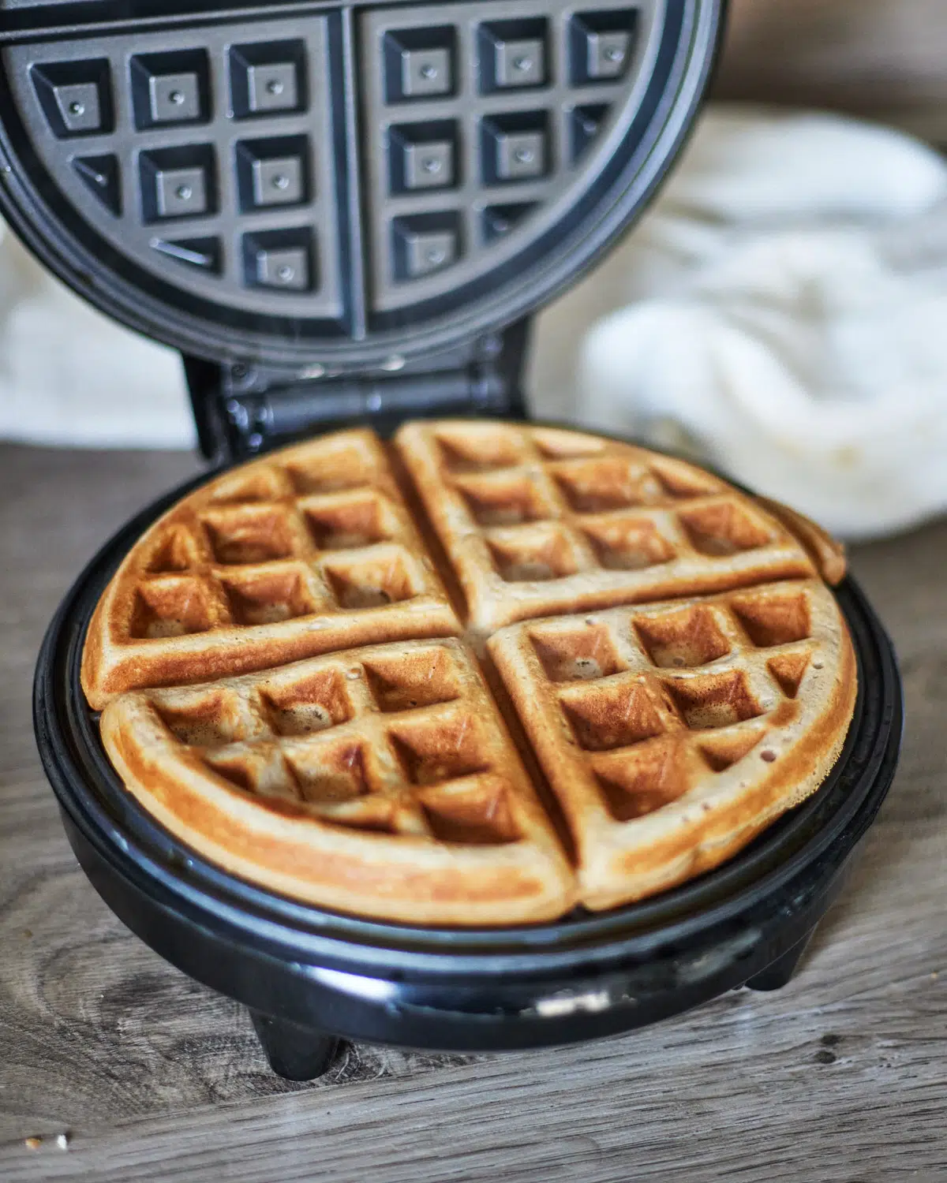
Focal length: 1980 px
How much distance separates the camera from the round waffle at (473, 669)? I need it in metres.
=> 0.49 m
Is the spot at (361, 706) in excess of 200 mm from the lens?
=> yes
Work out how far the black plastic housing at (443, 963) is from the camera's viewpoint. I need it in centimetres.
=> 43 cm
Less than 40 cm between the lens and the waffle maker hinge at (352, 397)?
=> no
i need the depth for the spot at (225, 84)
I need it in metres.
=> 0.54 m
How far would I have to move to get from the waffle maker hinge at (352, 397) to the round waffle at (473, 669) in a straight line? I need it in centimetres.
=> 13 cm
